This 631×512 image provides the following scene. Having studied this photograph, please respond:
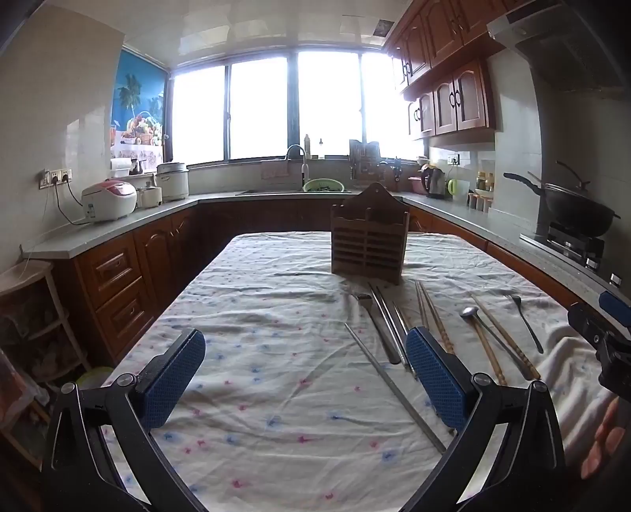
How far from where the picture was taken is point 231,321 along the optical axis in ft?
1.098

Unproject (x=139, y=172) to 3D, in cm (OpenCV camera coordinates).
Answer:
(-132.1, -69.5, 154.5)

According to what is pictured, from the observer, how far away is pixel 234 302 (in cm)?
39.0

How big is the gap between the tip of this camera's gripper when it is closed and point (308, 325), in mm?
207

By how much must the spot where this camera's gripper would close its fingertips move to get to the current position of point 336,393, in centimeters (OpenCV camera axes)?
(3.3, 10.1, 8.6)

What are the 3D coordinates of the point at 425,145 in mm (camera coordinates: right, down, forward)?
(1201, -1122, 2003)

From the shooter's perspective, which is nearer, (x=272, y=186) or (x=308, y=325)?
(x=308, y=325)

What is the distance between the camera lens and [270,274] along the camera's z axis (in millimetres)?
493

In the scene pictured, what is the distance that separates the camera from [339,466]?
0.139 metres

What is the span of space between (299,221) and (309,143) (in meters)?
0.821

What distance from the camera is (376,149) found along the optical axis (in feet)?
5.965

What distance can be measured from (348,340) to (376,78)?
99.35 inches

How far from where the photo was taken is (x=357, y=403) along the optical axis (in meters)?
0.203

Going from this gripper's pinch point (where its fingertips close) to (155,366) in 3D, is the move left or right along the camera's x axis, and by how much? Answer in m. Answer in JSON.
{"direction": "left", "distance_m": 0.054}

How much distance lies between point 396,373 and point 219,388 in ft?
0.629

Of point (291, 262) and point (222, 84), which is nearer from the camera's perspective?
point (291, 262)

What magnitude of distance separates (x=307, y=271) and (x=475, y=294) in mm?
348

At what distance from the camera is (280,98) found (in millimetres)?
1970

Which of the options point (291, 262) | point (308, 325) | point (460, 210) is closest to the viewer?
point (308, 325)

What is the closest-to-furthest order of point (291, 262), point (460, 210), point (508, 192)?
point (291, 262) < point (508, 192) < point (460, 210)

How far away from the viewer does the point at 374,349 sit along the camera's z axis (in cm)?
27.7

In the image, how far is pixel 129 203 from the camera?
1048mm

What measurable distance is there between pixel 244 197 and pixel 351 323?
140.1 cm

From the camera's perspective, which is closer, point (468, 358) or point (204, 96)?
point (468, 358)

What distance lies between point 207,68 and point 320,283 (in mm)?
2641

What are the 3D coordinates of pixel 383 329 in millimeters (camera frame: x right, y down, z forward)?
(110, 98, 313)

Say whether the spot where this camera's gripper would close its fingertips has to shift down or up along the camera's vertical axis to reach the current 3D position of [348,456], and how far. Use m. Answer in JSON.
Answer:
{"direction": "down", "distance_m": 0.127}
